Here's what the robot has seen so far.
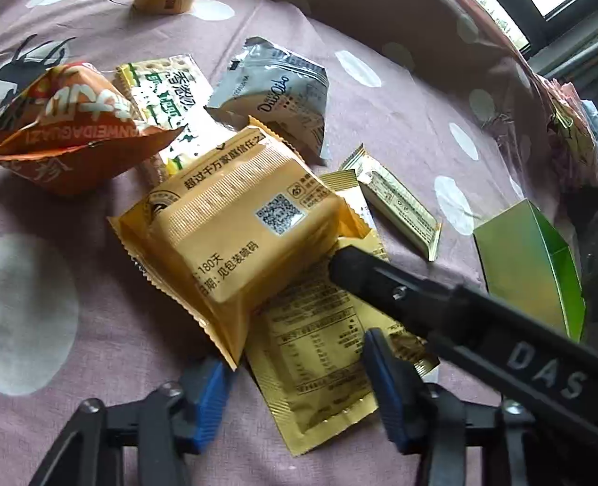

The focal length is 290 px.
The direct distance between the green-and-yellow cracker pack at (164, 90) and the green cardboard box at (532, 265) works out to 30.2 centimeters.
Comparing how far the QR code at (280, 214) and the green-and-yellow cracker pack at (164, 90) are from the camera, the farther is the green-and-yellow cracker pack.
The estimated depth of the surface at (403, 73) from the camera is 37.4 centimeters.
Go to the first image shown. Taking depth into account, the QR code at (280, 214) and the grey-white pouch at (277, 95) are 8.6 centimeters apart.
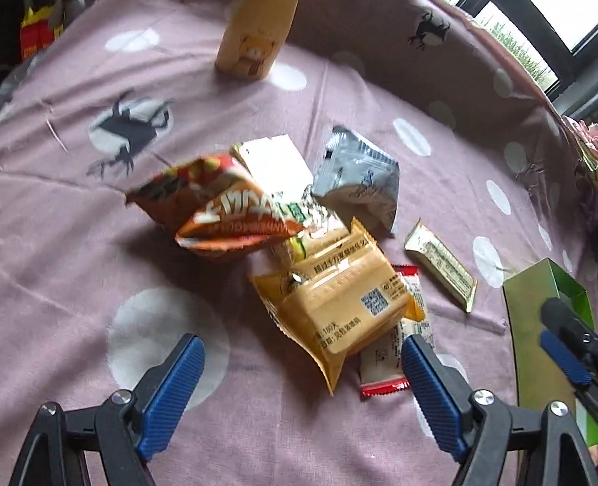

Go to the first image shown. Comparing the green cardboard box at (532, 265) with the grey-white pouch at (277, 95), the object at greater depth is the green cardboard box.
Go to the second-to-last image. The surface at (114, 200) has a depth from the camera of 11.5 centimeters.
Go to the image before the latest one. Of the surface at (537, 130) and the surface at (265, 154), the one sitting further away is the surface at (537, 130).
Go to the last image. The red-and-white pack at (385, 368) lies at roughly 17.5 centimeters from the camera.
